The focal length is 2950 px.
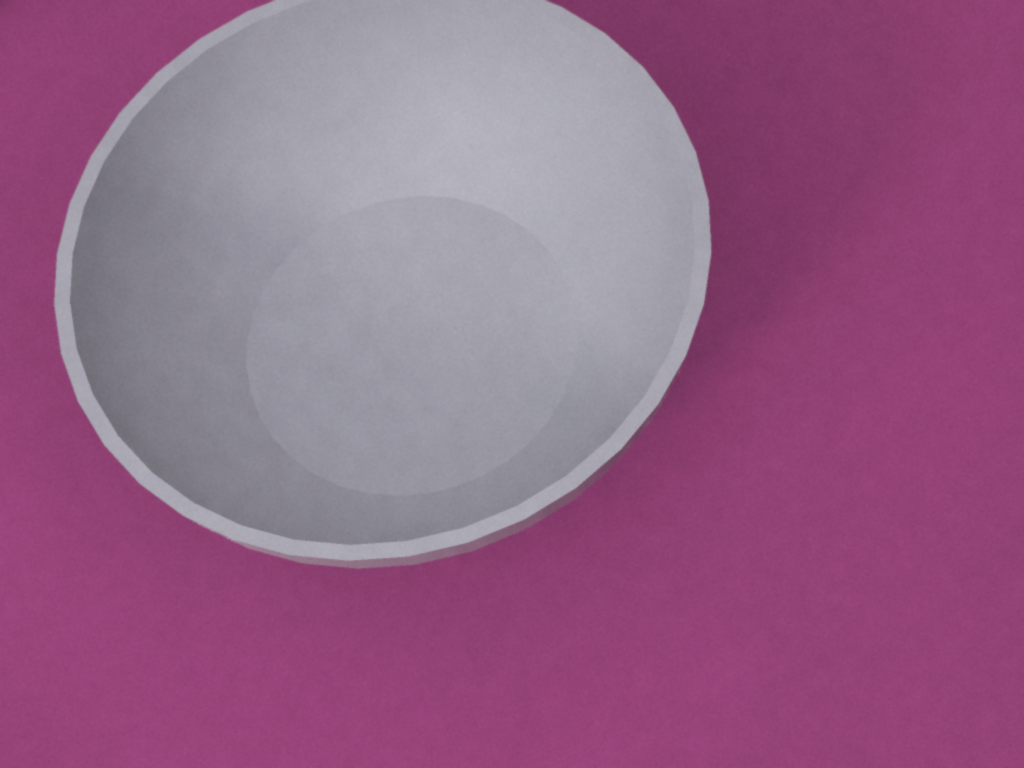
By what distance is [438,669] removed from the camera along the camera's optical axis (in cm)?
55.6

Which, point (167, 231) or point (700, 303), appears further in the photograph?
point (167, 231)

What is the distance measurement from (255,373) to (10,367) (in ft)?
0.172

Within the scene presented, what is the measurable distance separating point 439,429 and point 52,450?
7.9 centimetres

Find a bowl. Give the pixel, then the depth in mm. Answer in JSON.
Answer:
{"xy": [383, 274], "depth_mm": 590}

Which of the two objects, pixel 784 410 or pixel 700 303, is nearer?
pixel 700 303

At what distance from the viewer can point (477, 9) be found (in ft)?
1.887

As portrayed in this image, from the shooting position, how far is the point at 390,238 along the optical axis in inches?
23.38

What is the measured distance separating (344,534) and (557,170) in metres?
0.087

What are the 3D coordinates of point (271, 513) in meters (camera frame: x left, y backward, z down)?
(0.045, -0.556, 0.024)

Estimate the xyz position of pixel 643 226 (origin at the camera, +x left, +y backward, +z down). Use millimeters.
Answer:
(-25, -569, -30)

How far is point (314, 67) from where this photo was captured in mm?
587

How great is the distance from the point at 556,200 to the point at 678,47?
0.157 feet

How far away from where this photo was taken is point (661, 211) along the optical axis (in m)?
0.563

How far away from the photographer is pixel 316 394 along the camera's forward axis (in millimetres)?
580

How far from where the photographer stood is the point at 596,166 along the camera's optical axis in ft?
1.898

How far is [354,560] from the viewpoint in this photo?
1.715 ft
